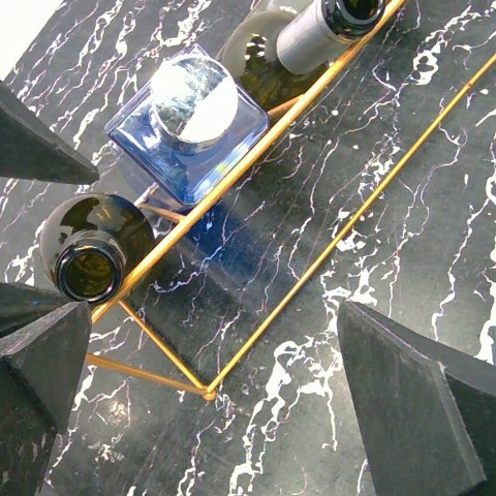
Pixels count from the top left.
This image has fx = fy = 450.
range to the blue bottle at pixel (189, 124) from gripper tips:
7.1 centimetres
tool tip to the wine bottle at pixel (296, 33):
16.6 centimetres
left or right the dark bottle at pixel (97, 235):
left
